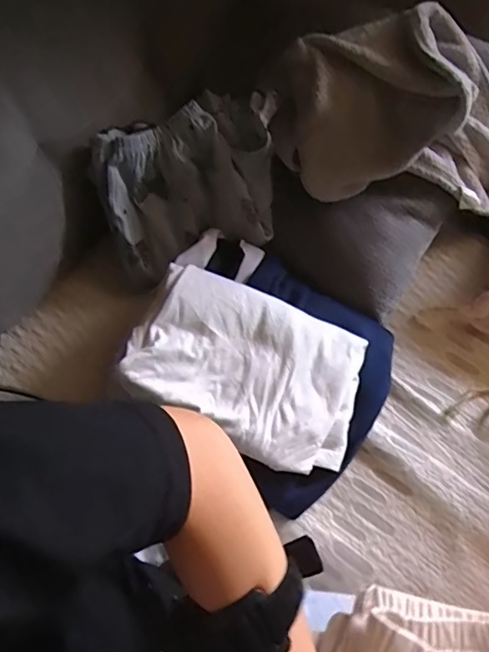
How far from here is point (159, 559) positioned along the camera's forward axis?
49.0cm

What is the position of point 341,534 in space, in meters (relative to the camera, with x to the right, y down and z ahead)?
(0.098, 0.209, 0.508)

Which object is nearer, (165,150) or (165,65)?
(165,150)

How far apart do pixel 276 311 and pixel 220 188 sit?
16.6 cm

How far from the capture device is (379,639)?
0.349m

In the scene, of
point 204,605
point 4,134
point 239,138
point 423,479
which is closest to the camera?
point 204,605

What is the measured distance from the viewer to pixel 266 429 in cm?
49.5

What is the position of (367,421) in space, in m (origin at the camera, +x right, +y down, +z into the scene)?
(0.132, 0.102, 0.541)

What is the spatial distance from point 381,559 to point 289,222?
0.384 meters

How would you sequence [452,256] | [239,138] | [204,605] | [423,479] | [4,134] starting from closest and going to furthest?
[204,605] → [4,134] → [423,479] → [239,138] → [452,256]

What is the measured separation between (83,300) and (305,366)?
301 millimetres

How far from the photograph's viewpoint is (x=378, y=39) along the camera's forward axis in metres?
0.586

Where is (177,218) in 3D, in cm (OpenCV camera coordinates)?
(-8.4, -13.4, 63.2)

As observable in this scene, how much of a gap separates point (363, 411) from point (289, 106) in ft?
1.181

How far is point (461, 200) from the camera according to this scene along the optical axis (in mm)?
620

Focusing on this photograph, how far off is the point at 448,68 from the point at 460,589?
520mm

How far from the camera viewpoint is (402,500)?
1.711ft

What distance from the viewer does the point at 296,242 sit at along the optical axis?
624mm

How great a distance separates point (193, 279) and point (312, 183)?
0.609ft

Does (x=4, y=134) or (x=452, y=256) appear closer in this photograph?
(x=4, y=134)

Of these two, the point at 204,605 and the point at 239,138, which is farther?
the point at 239,138

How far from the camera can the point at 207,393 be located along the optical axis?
498 millimetres

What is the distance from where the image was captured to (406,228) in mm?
610
